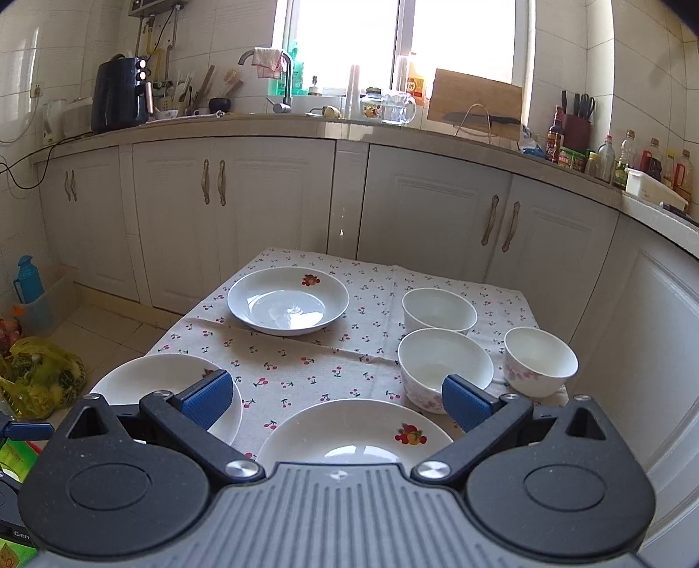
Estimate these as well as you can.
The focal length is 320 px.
At which pixel can you see a black appliance, and how far away, in cm?
Answer:
(122, 94), 83.6 centimetres
What's the distance from my viewpoint to the point at (140, 374), in cm?
Answer:
32.0 centimetres
Locate any bowls with one point.
Answer:
(445, 362)
